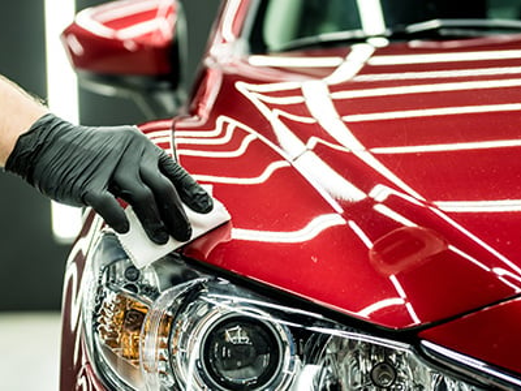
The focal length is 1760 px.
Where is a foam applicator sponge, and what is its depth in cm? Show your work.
Pixel: (158, 250)
Endpoints: (123, 249), (228, 213)
Size in the image = √((228 - 123)² + (249 - 213)²) = 111 px
Actual size ≈ 9.0 cm
Distance from the camera = focal length × actual size / size in the image = 1760 × 9.0 / 111 = 142.7 cm
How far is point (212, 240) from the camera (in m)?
1.404
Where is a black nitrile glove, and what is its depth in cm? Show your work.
Pixel: (110, 176)
Endpoints: (16, 142), (209, 210)
Size in the image = √((209 - 16)² + (210 - 142)²) = 205 px
Actual size ≈ 18.0 cm
Distance from the camera = focal length × actual size / size in the image = 1760 × 18.0 / 205 = 154.5 cm
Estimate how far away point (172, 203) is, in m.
1.439
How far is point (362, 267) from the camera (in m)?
1.341
